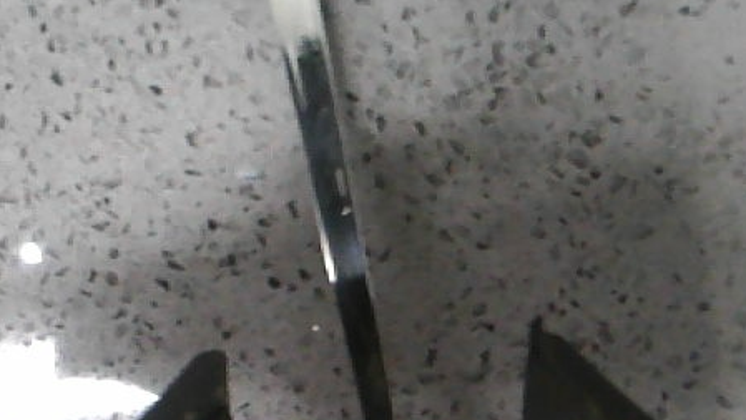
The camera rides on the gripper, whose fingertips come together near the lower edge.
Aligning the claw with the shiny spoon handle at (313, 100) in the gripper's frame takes 1.2 cm left and 3.4 cm up.
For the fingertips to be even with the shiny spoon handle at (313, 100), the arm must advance 3.9 cm.
